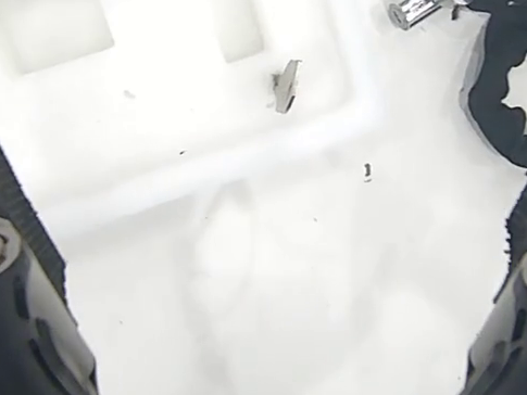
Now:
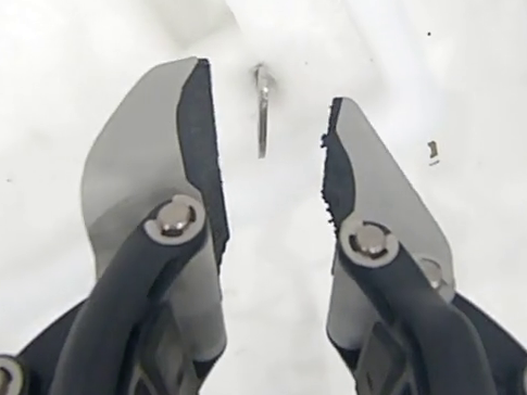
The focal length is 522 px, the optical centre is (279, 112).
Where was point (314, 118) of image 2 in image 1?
[303, 116]
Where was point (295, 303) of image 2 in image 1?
[253, 291]
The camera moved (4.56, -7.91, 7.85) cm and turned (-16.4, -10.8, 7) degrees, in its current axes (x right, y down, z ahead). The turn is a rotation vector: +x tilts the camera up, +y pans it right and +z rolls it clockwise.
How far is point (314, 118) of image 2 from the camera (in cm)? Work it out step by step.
In image 1: (303, 116)
Lens distortion: small
Without the rotation = (303, 116) rotated by (16.4, 10.8, -7) degrees = (398, -49)
Shift in y = -49 - 118 = -167 px
Pixels from centre = -49 - 112 = -161 px
Depth = (focal length * move down - pixels from centre * move ahead) / shift = (522 * (-7.91) - (-161) * 7.85) / (-167) = (-4129.02 - (-1263.85)) / (-167) = -2865.17 / (-167) = 17.2 cm
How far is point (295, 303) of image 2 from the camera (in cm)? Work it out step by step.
In image 1: (253, 291)
Lens distortion: small
Without the rotation = (253, 291) rotated by (16.4, 10.8, -7) degrees = (363, 132)
Shift in y = 132 - 303 = -171 px
Pixels from centre = 132 - 112 = 20 px
Depth = (focal length * move down - pixels from centre * move ahead) / shift = (522 * (-7.91) - 20 * 7.85) / (-171) = (-4129.02 - 157) / (-171) = -4286.02 / (-171) = 25.1 cm
